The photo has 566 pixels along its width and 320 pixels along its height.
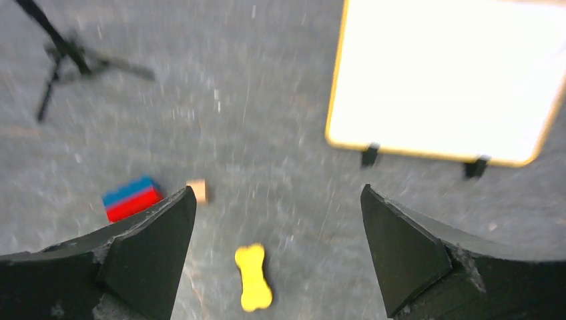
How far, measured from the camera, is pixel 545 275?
48 millimetres

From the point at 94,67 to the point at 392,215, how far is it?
561 millimetres

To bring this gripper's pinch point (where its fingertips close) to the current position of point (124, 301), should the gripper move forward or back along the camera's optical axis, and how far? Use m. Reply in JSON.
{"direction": "back", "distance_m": 0.069}

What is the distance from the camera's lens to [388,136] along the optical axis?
40.6 centimetres

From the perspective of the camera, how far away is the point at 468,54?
0.366 m

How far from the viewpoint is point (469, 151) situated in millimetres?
406

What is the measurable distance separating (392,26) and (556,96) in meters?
0.239

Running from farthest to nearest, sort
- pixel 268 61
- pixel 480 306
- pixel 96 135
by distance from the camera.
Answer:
pixel 268 61, pixel 96 135, pixel 480 306

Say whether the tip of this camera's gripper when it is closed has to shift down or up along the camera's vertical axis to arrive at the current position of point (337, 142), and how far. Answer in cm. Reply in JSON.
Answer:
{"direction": "up", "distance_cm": 4.4}

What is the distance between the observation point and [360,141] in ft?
1.349

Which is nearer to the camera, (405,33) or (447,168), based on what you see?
(405,33)

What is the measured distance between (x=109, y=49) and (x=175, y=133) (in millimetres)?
223

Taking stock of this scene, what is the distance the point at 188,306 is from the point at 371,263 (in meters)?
0.234

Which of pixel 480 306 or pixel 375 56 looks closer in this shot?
pixel 480 306

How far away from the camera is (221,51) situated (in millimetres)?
515

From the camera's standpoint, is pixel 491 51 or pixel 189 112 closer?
pixel 491 51

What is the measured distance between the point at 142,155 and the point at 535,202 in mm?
576

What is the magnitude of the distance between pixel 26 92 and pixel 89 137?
0.495ft

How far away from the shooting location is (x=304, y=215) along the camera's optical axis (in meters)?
0.396

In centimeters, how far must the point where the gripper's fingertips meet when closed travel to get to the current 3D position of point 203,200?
25.7

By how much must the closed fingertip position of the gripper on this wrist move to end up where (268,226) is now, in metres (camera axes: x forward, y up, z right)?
(0.239, -0.071, -0.016)

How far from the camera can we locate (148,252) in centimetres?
9.6

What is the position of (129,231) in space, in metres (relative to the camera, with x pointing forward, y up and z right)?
(0.090, -0.022, -0.048)

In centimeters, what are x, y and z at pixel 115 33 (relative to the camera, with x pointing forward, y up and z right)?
(52.8, 23.5, -30.7)

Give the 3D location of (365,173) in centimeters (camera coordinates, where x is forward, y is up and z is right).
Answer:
(42.3, -1.8, 12.3)

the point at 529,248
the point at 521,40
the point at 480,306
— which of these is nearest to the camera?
the point at 480,306

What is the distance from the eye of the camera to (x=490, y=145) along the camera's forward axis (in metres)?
0.402
